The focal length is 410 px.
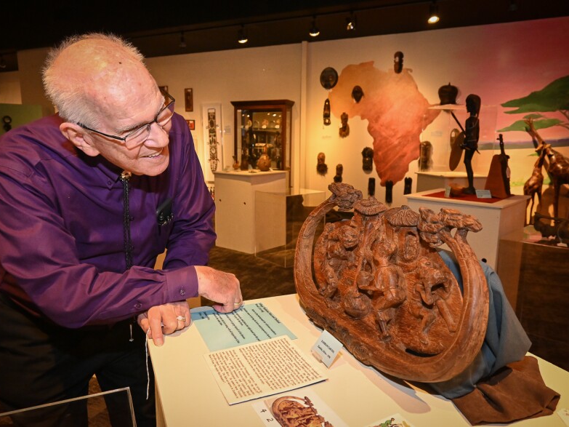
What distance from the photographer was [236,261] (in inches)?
192

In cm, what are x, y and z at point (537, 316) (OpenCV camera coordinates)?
(192, 78, 318)

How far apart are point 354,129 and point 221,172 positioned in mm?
2639

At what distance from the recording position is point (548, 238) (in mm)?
4052

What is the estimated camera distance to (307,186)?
7396 mm

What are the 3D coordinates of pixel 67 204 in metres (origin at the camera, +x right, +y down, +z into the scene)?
(-0.64, -0.03, 1.19)

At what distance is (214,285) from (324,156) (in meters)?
6.03

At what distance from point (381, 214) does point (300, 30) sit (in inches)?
230

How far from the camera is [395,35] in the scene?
246 inches

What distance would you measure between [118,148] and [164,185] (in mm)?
336

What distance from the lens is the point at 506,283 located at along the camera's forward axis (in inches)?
117

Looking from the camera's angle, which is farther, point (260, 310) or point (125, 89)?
point (260, 310)

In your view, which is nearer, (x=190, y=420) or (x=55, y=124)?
(x=190, y=420)

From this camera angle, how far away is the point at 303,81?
694cm

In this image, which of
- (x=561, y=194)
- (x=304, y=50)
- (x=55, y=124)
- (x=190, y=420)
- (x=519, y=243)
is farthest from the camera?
(x=304, y=50)

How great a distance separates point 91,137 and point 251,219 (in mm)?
4006

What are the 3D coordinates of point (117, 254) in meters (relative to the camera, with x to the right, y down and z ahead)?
(-0.55, 0.14, 1.34)

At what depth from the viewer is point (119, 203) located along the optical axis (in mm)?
1284

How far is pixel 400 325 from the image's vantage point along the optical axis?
3.45 feet

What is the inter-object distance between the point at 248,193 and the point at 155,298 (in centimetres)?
389

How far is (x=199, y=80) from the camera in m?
7.86

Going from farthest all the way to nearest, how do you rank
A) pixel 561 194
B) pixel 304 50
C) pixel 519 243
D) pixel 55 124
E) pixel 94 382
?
pixel 304 50, pixel 561 194, pixel 519 243, pixel 94 382, pixel 55 124

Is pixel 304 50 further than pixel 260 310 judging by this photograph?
Yes
